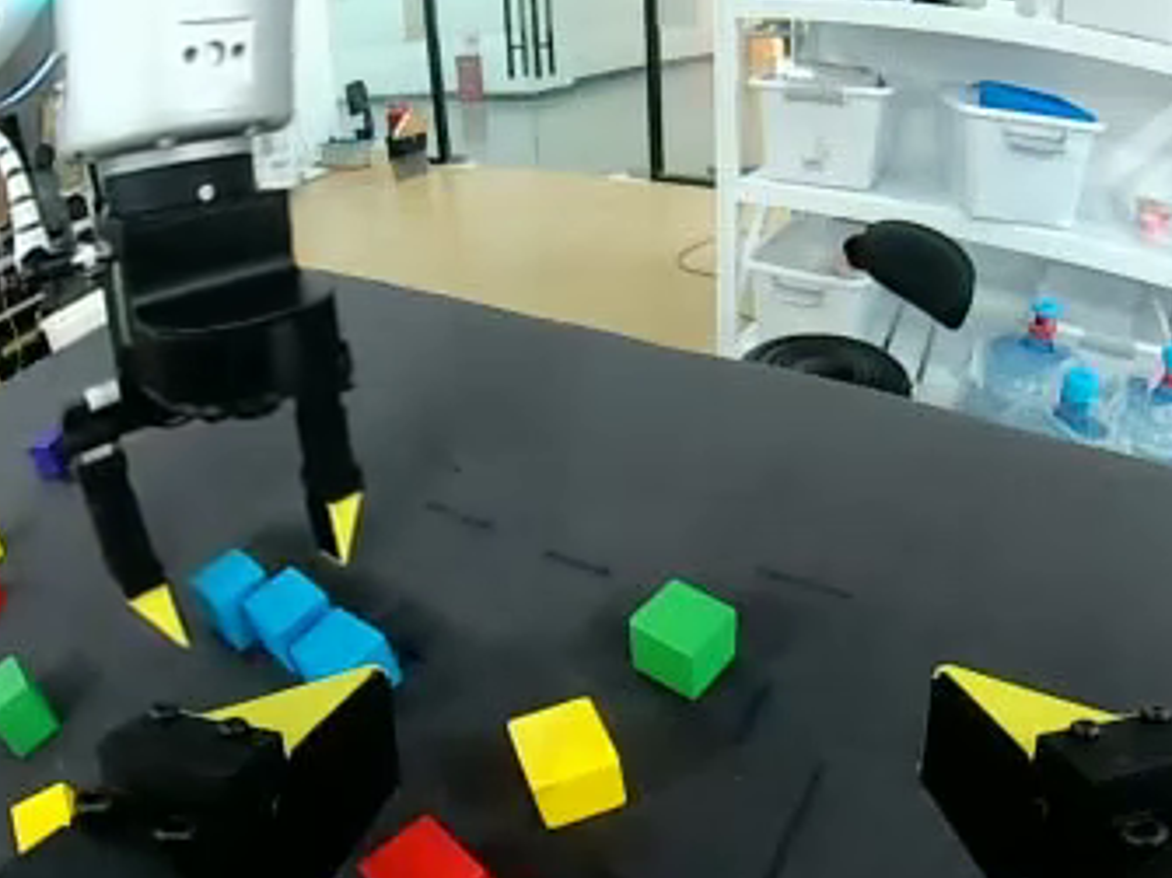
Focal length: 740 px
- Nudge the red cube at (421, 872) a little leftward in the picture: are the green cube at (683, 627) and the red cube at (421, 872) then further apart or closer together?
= further apart
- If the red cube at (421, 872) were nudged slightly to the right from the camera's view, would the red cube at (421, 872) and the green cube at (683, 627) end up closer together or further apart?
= closer together
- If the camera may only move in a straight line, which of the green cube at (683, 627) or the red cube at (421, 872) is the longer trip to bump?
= the green cube
